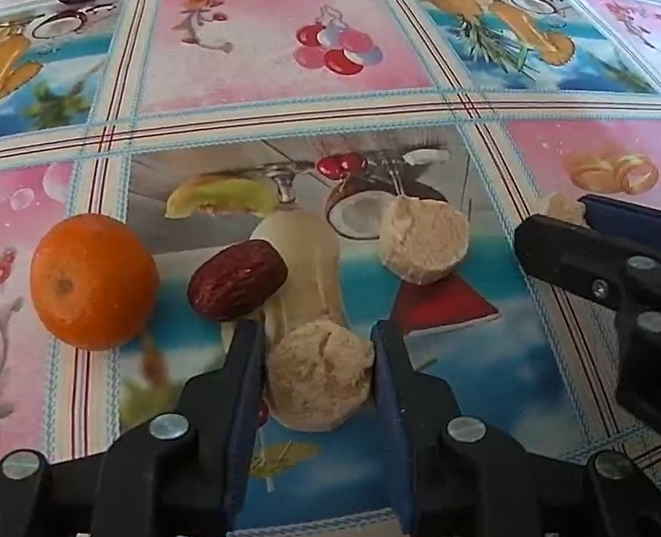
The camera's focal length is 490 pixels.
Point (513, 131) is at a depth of 176 mm.
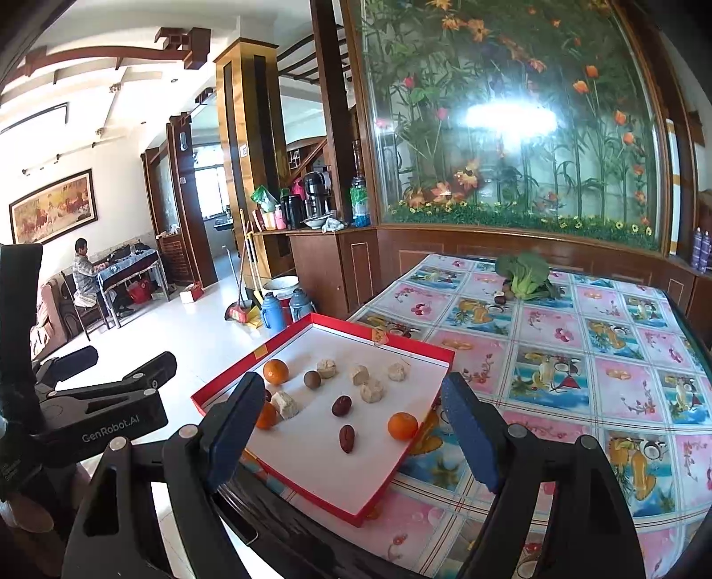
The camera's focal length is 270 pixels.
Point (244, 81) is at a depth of 1490 mm.
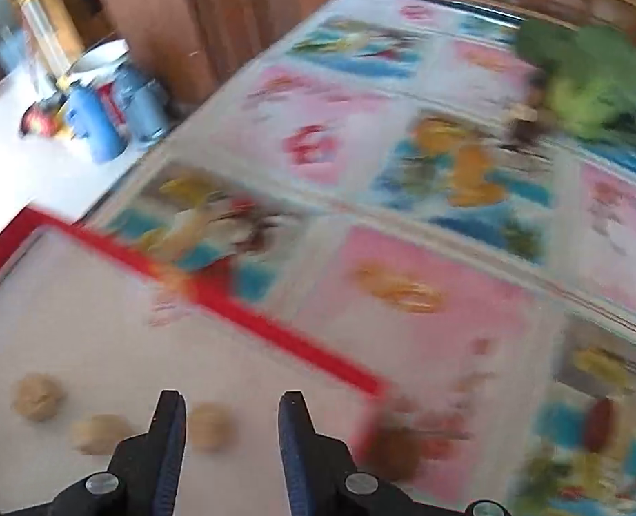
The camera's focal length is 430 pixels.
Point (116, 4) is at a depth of 1176 mm.
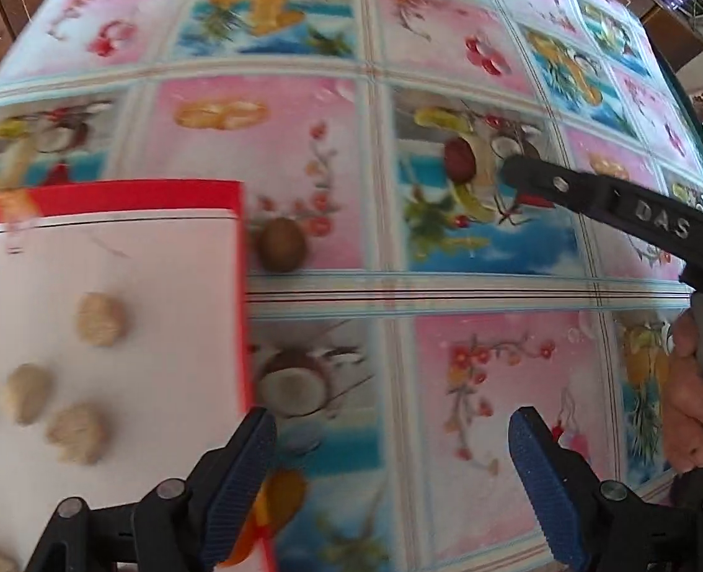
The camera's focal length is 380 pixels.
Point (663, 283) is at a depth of 224 mm.
